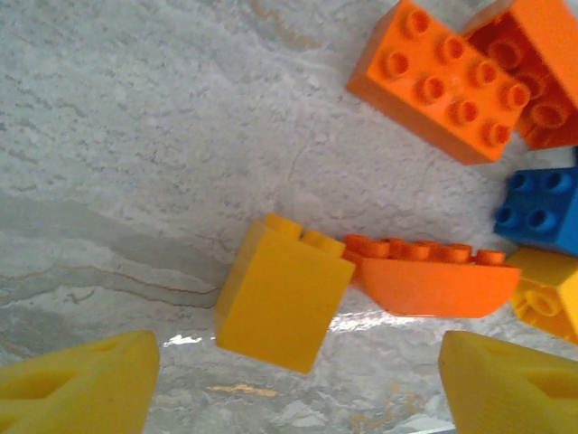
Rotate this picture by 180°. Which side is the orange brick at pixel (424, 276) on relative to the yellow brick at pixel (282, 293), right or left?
left
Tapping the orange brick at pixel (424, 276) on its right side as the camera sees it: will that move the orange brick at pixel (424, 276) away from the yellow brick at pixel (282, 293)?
no
